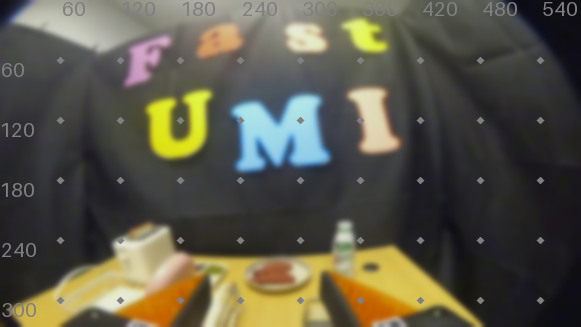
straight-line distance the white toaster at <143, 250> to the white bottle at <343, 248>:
55.0 cm
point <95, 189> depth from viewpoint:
77.2 cm
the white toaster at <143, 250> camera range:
48.1 cm
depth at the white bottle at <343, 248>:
50.5 cm
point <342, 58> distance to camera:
83.5 cm
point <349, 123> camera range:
81.9 cm
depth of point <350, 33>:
84.3 cm
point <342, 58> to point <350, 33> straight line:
19.7 cm
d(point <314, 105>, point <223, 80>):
38.3 cm
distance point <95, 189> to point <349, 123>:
119.5 cm
